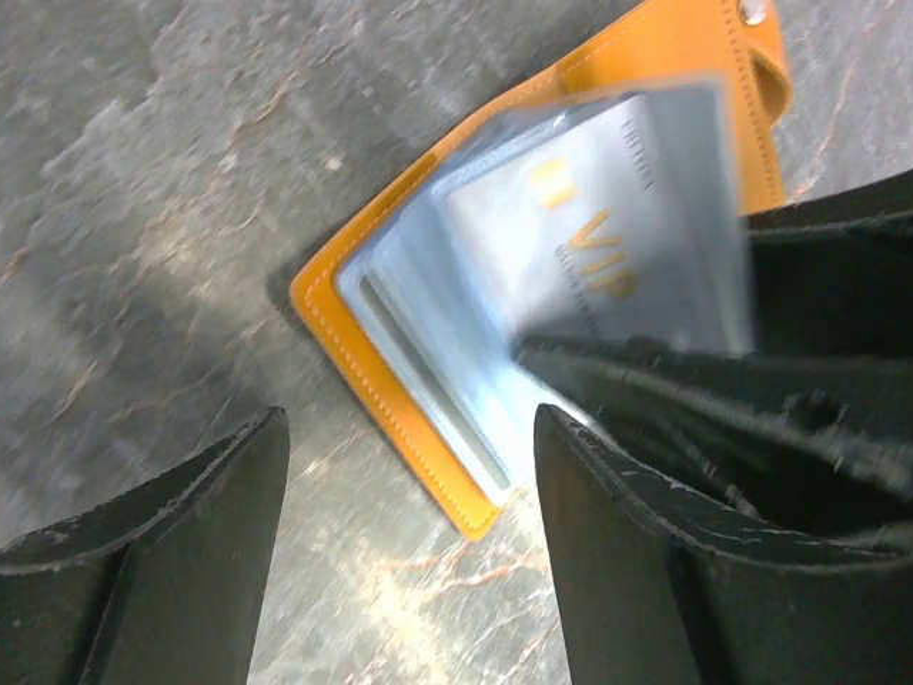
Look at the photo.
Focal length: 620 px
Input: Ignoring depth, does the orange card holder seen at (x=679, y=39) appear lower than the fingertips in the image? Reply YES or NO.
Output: NO
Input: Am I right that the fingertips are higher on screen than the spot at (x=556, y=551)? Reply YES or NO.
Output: YES
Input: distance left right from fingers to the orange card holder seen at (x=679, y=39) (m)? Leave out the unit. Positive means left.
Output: -0.082
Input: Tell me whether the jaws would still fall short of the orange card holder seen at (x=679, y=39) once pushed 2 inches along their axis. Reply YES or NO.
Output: YES
